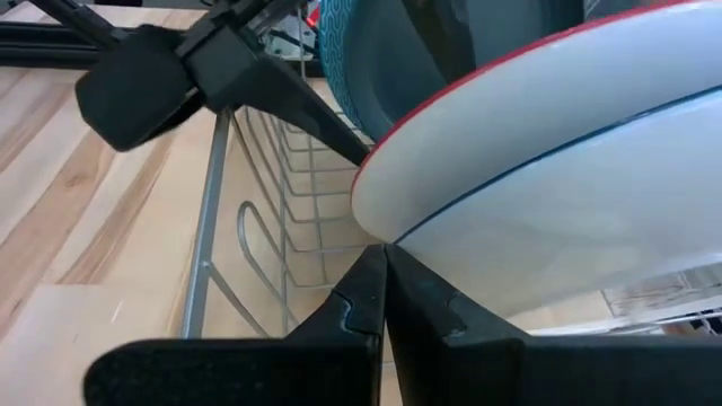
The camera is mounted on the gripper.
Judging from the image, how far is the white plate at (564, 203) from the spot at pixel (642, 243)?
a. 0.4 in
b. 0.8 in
b.
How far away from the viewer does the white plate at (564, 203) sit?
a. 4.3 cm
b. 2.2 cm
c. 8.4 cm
c.
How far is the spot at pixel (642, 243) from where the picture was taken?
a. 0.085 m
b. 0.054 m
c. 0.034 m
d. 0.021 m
a.
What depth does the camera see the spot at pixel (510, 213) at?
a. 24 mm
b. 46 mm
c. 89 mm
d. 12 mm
c.
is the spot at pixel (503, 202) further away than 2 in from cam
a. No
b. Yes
b.
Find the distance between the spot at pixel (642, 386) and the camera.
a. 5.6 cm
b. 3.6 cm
b.
